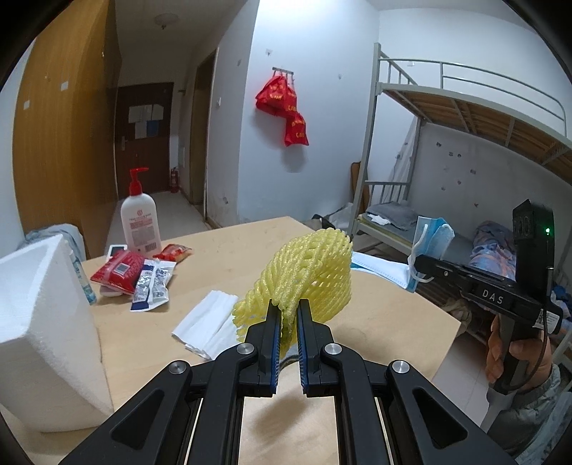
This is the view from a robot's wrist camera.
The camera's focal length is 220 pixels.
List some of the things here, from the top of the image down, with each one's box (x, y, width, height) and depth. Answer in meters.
- red bag: [256, 72, 41, 46], 1.309 m
- red bag: [284, 112, 25, 35], 1.588 m
- white pump bottle: [121, 167, 41, 91], 0.367 m
- red fire extinguisher: [171, 168, 8, 25], 3.393 m
- white tissue: [369, 214, 21, 12], 1.559 m
- red snack packet: [153, 244, 39, 19], 0.415 m
- red snack packet: [90, 250, 55, 44], 0.299 m
- white blue snack packet: [130, 259, 46, 53], 0.316 m
- white tissue: [172, 290, 66, 69], 0.283 m

